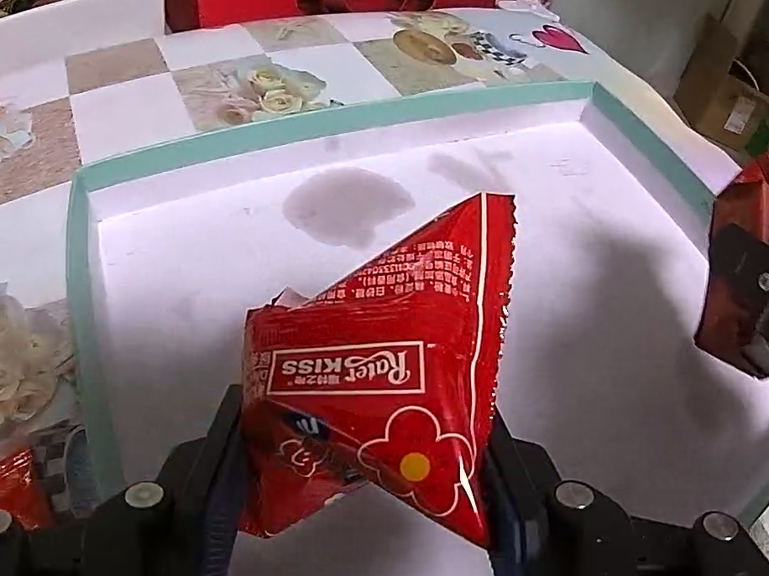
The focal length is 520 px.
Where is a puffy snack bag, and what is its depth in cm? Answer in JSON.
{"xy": [371, 377], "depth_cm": 8.7}
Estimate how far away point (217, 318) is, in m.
0.18
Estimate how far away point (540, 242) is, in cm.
22.4
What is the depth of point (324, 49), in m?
0.31
